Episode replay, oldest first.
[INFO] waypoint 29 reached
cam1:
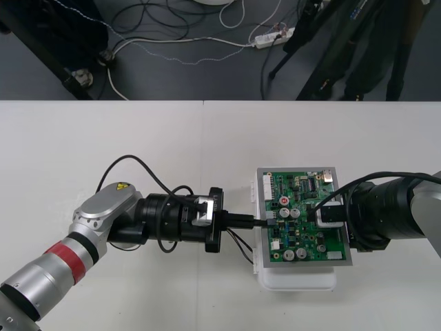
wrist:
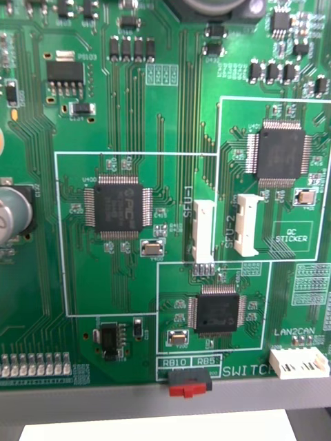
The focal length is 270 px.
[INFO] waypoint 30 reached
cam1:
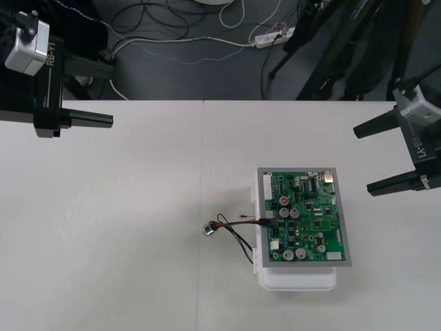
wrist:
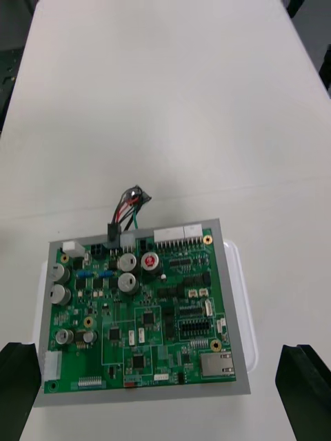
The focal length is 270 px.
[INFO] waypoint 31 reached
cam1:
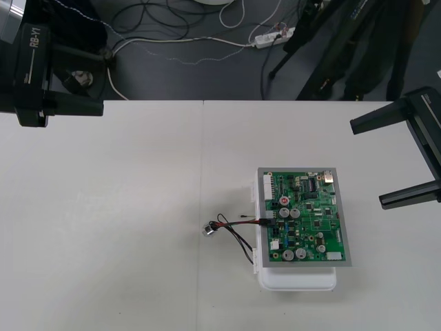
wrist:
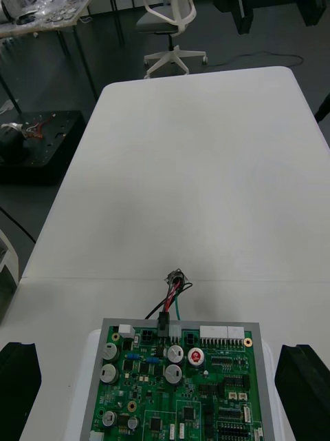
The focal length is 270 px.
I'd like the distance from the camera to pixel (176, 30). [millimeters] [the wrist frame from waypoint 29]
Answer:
50 mm.
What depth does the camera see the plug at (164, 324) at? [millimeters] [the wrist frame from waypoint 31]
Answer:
318 mm.
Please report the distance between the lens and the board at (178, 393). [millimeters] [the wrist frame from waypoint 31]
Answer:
285 mm.
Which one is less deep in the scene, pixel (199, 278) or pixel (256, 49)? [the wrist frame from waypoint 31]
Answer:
Pixel (199, 278).
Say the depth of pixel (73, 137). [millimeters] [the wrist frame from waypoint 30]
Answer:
594 mm.
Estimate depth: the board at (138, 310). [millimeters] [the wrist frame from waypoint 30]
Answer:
260 mm.
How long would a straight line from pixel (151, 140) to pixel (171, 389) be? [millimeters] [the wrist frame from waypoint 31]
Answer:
690 mm.
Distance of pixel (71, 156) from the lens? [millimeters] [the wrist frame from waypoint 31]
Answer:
1959 mm.
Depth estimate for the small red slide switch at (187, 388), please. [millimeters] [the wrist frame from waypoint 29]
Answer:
61 mm.
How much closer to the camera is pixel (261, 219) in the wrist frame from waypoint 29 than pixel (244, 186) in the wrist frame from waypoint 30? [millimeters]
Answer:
406 mm.
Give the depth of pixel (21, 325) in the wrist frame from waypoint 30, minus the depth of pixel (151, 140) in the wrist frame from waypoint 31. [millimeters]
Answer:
-406 mm.
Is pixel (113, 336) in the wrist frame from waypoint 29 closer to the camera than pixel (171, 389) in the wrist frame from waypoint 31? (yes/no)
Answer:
Yes.
